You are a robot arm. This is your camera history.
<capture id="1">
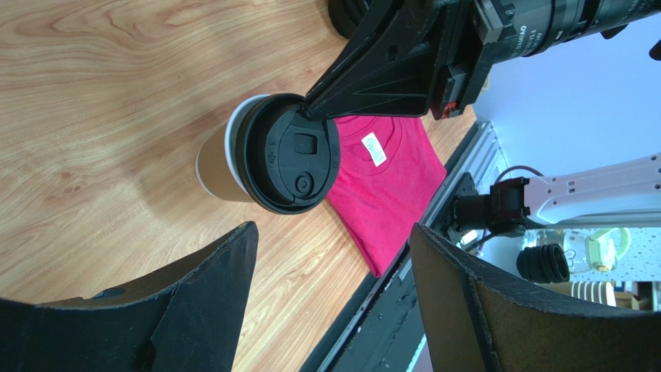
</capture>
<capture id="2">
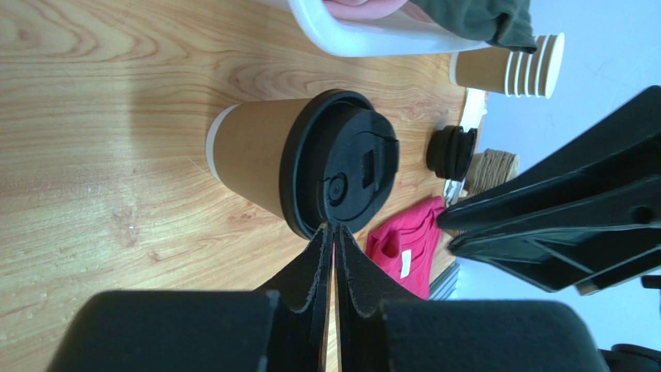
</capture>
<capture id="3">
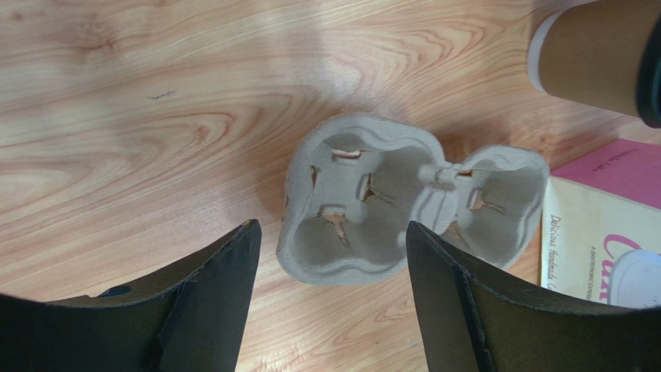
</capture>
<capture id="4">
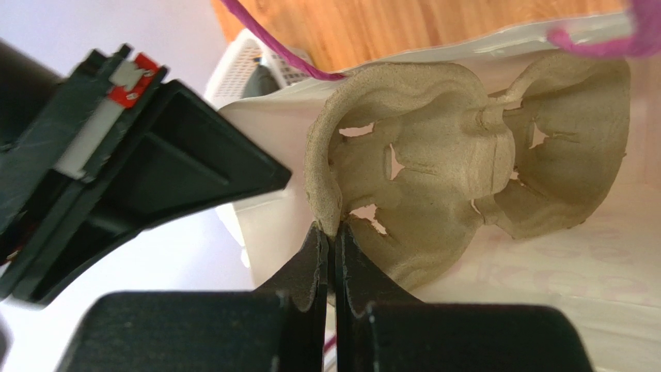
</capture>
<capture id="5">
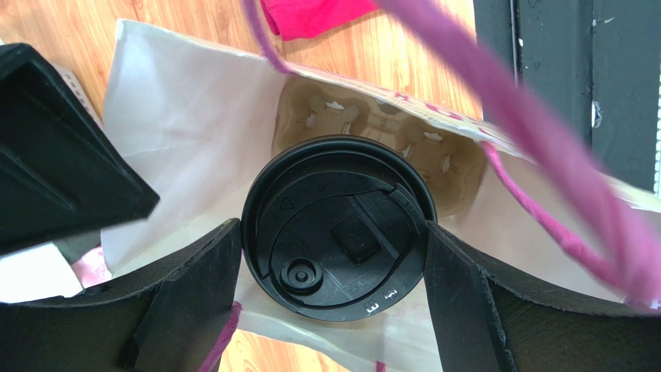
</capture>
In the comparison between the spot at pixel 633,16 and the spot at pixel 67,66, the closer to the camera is the spot at pixel 633,16.
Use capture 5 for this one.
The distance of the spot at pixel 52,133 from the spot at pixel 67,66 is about 0.429 meters.
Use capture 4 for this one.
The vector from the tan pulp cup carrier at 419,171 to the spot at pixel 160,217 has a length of 0.119 meters.
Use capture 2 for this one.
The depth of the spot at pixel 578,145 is 0.170 meters.
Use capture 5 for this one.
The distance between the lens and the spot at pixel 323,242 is 0.136 meters.
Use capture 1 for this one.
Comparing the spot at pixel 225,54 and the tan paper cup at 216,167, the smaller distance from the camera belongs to the tan paper cup at 216,167.
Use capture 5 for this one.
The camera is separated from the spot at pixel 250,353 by 0.514 meters.
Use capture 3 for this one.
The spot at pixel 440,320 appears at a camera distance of 0.101 meters.
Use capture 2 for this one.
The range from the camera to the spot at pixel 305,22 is 0.129 meters.
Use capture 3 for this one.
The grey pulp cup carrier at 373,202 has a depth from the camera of 0.241 meters.
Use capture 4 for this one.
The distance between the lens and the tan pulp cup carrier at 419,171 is 0.160 meters.
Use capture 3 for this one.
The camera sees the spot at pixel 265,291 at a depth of 0.243 meters.
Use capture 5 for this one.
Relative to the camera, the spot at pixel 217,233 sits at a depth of 0.125 meters.
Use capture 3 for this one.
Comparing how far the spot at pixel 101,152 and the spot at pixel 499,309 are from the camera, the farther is the spot at pixel 101,152.
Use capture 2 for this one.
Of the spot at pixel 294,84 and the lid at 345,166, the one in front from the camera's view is the lid at 345,166.
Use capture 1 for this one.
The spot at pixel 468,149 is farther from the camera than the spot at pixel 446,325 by 0.613 meters.
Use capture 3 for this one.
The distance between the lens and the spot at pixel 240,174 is 0.206 meters.
